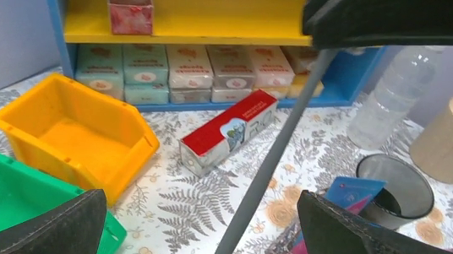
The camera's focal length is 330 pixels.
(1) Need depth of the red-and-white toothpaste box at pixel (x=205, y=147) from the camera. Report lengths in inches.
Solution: about 18.3 inches
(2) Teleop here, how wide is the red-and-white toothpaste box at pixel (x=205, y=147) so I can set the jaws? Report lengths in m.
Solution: about 0.057 metres
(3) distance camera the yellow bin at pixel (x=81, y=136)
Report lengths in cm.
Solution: about 50.1 centimetres
